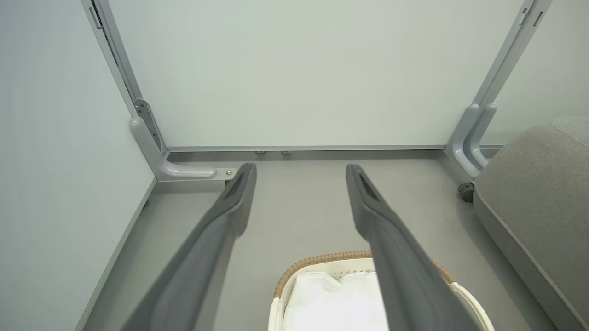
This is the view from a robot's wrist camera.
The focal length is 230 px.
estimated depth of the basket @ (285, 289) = 34.7 cm.
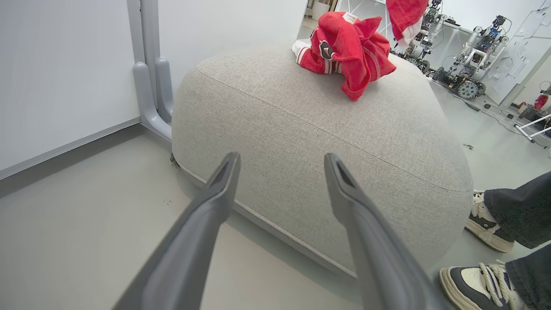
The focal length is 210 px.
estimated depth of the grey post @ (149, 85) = 57.7 cm.
